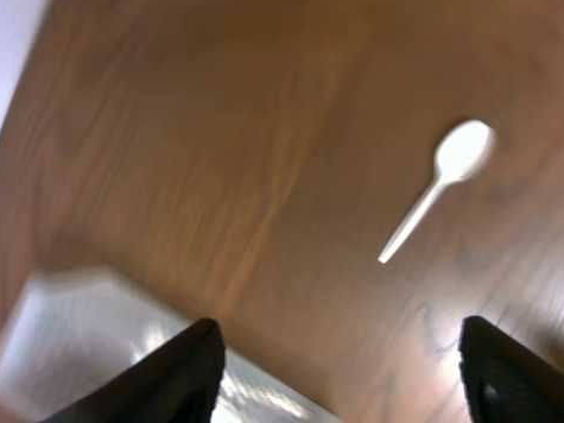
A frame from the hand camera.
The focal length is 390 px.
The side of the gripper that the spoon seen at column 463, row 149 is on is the right.
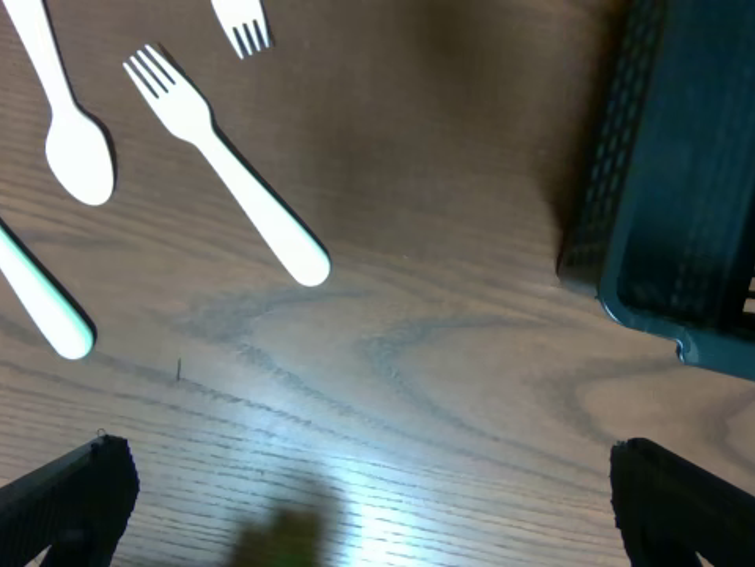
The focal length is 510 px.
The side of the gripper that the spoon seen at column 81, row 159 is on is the left.
